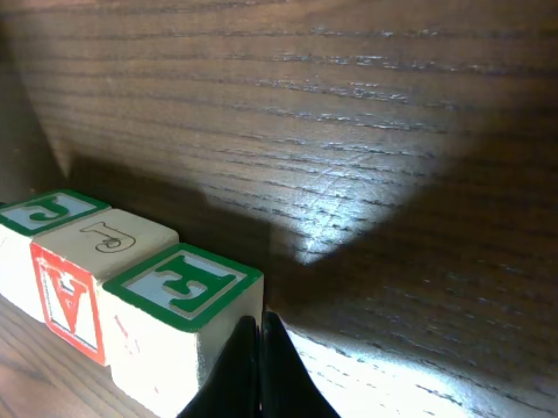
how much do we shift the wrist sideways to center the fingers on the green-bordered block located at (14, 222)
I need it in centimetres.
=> left: 7.1cm
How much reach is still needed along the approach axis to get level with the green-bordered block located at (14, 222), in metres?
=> 0.029m
